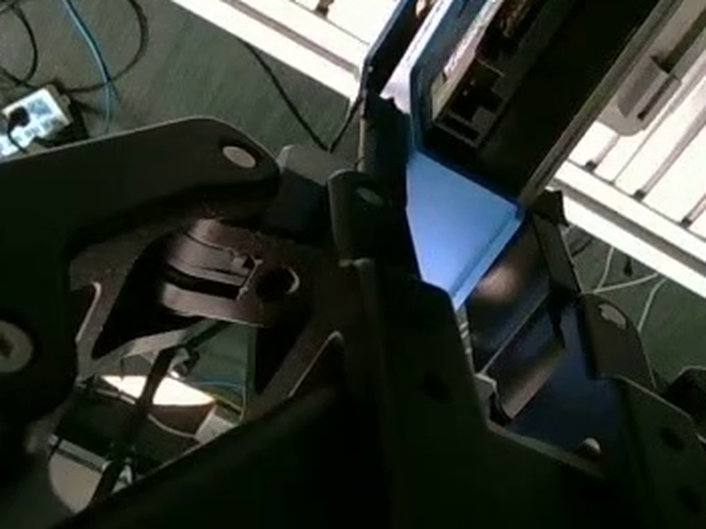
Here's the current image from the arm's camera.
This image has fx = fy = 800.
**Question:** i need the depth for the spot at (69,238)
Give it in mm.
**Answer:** 84

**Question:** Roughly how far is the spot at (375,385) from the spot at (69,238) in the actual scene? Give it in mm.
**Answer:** 35

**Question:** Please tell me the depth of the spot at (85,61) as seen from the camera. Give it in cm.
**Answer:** 136.8

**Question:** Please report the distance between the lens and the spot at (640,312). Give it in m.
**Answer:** 1.561

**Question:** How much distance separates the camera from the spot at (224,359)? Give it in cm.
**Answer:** 165.0

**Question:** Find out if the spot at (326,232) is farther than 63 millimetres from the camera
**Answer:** Yes

